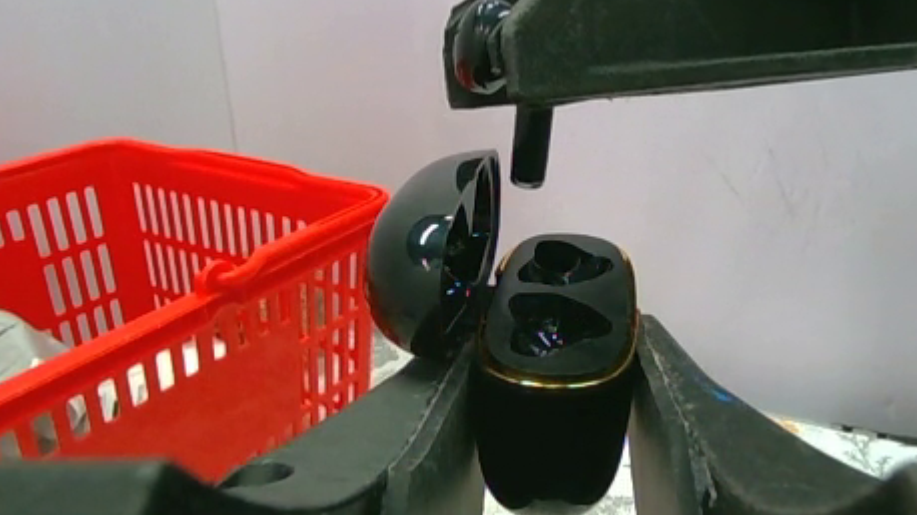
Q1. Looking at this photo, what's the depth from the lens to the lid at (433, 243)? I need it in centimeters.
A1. 10.4

